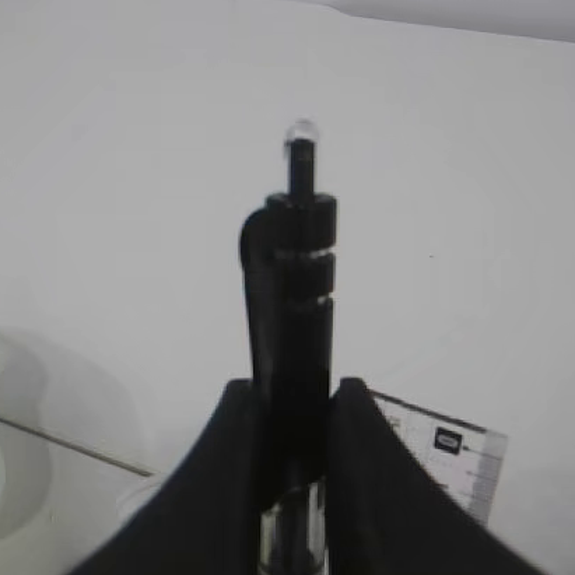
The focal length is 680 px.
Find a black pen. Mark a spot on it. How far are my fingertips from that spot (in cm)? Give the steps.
Where the fingertips would meet: at (290, 398), depth ~ 12.1 cm
Black pen: at (295, 267), depth ~ 10.6 cm
Ahead = object depth - fingertip depth = 10.6 - 12.1 = -1.5 cm
Right of the fingertips ~ 0.1 cm
Down from the fingertips ~ -2.3 cm
Straight-line distance = sqrt(ahead**2 + right**2 + down**2) = sqrt((-1.5)**2 + 0.1**2 + (-2.3)**2) = 2.7 cm
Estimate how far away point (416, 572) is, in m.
0.07
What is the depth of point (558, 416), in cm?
32.0
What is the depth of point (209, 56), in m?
0.67
